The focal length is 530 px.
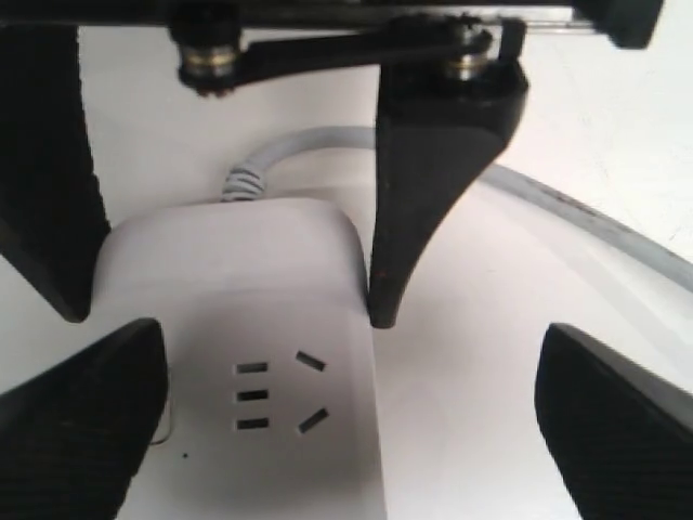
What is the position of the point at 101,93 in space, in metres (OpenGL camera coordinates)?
(-0.081, 0.048, -0.180)

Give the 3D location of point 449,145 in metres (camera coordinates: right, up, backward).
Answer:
(0.017, 0.015, -0.088)

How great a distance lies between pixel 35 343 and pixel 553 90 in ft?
0.597

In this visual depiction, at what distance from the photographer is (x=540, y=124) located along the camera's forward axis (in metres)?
0.184

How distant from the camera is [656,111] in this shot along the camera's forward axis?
18.6 centimetres

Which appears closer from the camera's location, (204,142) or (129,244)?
(129,244)

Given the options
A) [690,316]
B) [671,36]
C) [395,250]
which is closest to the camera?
[395,250]

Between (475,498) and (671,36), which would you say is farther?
(671,36)

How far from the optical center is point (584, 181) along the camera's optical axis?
17.9 cm

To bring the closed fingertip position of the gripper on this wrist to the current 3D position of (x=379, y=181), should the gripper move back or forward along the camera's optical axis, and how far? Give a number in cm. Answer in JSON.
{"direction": "back", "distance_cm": 2.4}

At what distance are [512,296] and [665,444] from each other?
0.293ft

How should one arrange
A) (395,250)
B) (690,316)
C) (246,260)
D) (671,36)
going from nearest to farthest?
1. (395,250)
2. (246,260)
3. (690,316)
4. (671,36)

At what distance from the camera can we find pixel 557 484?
152 mm

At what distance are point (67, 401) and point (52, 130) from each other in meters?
0.064

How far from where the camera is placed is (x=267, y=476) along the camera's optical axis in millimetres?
121

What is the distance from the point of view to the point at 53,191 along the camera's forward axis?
11.9cm

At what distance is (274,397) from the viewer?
4.94 inches

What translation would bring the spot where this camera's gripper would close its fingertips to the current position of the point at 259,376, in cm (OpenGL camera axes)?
(-2.2, 0.1, -0.7)

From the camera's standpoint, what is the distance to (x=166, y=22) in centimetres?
7.5

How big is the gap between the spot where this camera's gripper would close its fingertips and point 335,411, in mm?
9

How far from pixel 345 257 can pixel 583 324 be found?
0.080m

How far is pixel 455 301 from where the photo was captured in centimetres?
16.4

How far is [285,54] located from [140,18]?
2.1 cm

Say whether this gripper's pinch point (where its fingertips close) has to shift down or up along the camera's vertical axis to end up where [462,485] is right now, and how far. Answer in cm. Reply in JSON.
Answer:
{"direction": "down", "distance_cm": 3.6}

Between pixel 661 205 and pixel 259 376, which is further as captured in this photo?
pixel 661 205

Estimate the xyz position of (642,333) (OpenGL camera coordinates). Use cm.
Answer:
(9.0, -2.9, -16.4)
